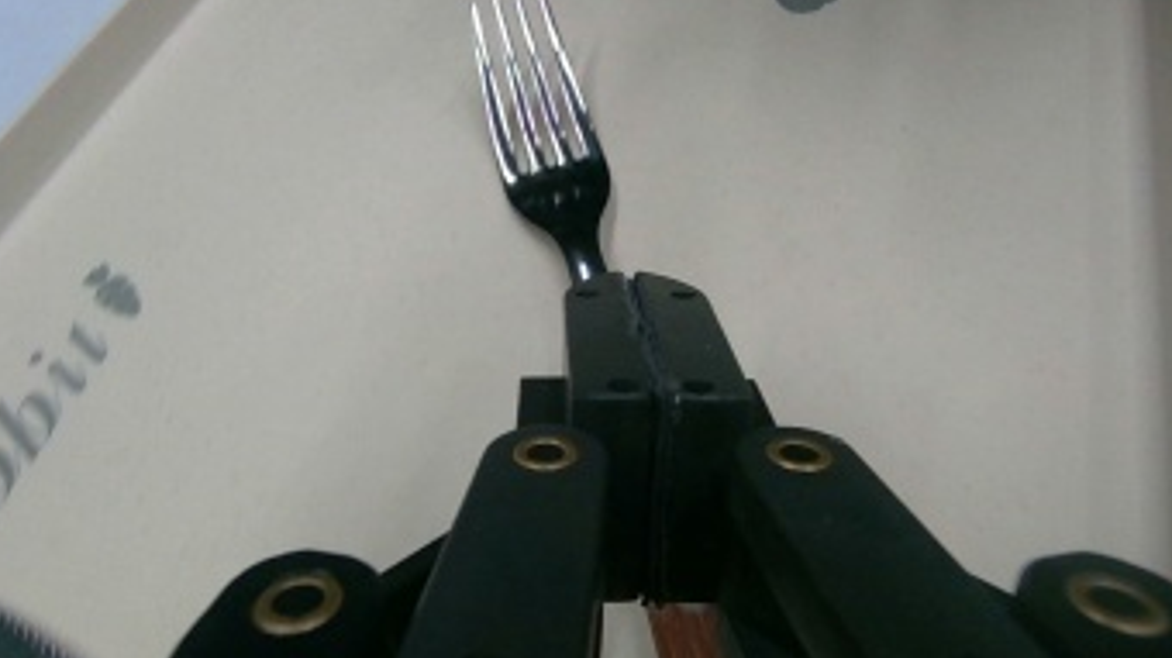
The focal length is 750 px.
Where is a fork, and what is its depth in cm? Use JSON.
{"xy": [549, 156], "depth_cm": 17.5}
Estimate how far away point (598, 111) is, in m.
0.185
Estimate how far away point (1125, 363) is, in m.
0.137
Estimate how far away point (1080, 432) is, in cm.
13.1
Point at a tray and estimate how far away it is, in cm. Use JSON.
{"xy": [922, 160], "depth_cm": 16.6}
